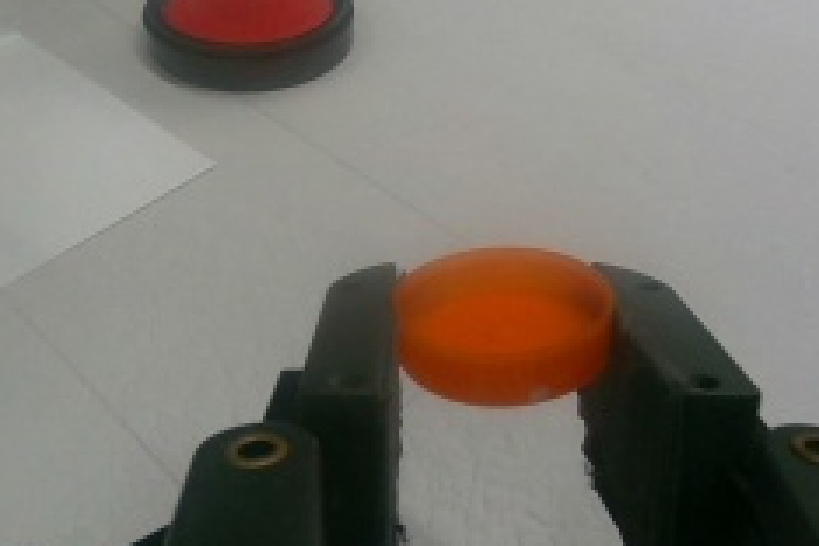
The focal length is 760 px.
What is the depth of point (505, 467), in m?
0.154
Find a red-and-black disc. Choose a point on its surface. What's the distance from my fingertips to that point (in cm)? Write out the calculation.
Where the fingertips would meet: at (486, 330), depth ≈ 11.2 cm
Red-and-black disc: at (250, 15), depth ≈ 24.9 cm
Ahead = object depth − fingertip depth = 24.9 − 11.2 = 13.7 cm
Right of the fingertips ≈ -6.6 cm
Down from the fingertips ≈ -9.5 cm
Distance = √(ahead² + right² + down²) = √(13.7² + (-6.6)² + (-9.5)²) = 17.9 cm
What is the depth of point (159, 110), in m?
0.232
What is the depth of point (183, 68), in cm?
23.9
